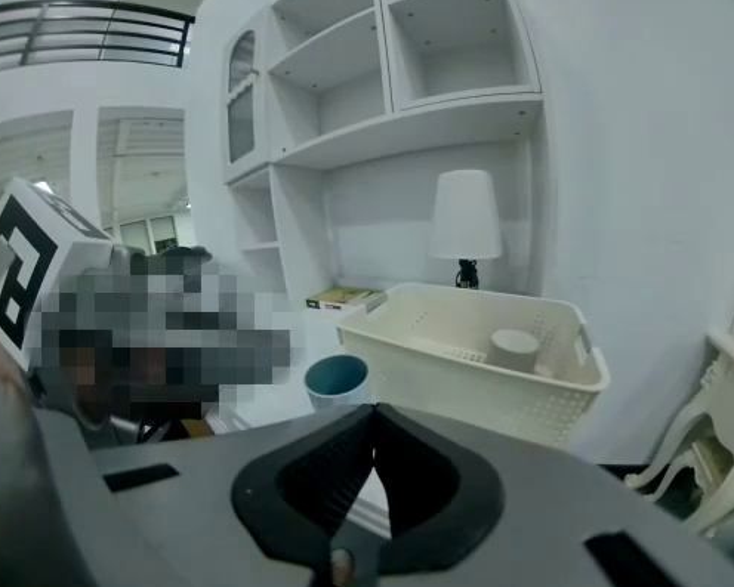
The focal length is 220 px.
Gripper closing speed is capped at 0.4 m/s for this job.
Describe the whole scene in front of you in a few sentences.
My gripper faces a white desk unit with mostly empty shelves and a small glass-paned cabinet door above it. On the desk are a cup that is blue inside, a cream basket with a light-coloured cup in it, a lamp and a flat, box-like item. Part of the left side is pixelated, with a black-and-white marker near it, and an ornate cream piece of furniture stands at the right edge.

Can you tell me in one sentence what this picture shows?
A black gripper points toward a white desk with shelves above it, holding a cup, a cream plastic basket and a white-shaded lamp.

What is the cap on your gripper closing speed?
0.4 m/s

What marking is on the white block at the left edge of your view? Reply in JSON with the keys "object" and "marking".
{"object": "white block", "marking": "black-and-white square marker pattern"}

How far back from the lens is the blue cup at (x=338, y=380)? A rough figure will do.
Around 29 centimetres.

